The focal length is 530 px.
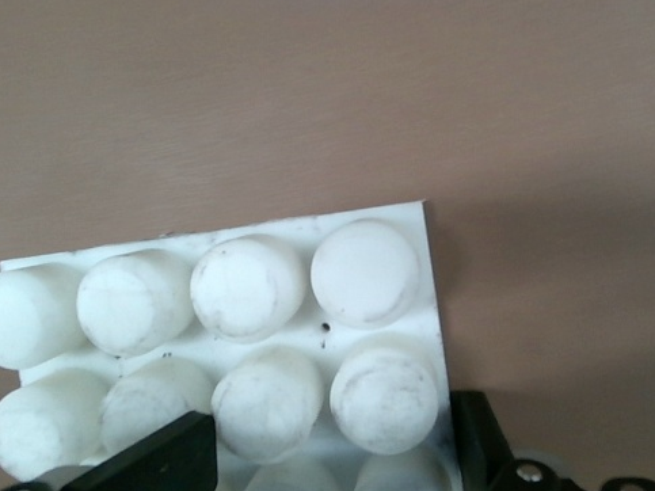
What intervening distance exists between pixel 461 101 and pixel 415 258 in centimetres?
4.7

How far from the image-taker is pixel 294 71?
0.15 metres

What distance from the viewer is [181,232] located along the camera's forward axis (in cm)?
16.0

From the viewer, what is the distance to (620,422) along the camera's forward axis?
0.14m

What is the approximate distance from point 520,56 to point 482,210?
43 millimetres

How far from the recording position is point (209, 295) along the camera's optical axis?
13.6 cm

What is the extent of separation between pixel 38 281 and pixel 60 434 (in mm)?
41

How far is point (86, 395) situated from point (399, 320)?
9.1cm

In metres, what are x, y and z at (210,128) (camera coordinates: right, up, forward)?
(-0.034, 0.034, 0.155)

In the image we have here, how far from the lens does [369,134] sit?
0.15 meters

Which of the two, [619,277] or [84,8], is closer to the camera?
[619,277]

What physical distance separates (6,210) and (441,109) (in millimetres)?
137

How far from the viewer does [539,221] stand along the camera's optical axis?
0.14 m

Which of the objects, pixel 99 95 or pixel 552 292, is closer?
pixel 552 292

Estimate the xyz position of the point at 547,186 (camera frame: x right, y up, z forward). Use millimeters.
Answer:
(60, 16, 138)

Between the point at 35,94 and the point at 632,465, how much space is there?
20.5 centimetres

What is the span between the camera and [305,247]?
146mm

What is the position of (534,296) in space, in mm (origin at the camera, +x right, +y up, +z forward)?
(57, -14, 142)

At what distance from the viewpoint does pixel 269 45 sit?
150 mm

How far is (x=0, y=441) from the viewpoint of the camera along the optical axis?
0.486 feet
